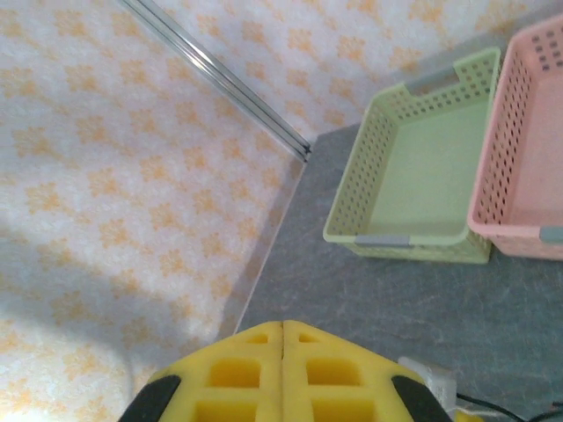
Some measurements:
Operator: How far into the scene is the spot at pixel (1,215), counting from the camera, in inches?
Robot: 20.6 inches or so.
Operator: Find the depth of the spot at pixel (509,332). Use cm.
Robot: Approximately 34.9 centimeters.
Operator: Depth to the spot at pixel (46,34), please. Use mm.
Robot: Roughly 575 millimeters.
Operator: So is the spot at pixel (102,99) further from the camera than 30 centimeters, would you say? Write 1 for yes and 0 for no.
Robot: 1
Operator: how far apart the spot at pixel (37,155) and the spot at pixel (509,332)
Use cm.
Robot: Estimated: 70.4 centimeters.
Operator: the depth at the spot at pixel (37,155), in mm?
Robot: Around 558 millimeters.
